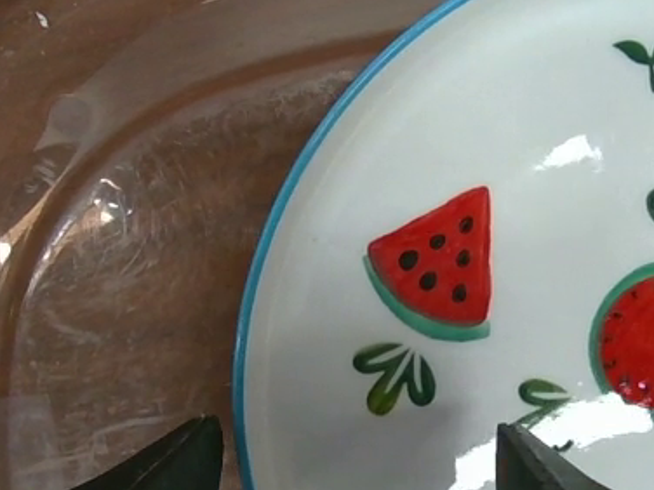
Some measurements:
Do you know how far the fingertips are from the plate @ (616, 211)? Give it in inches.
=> ~3.2 in
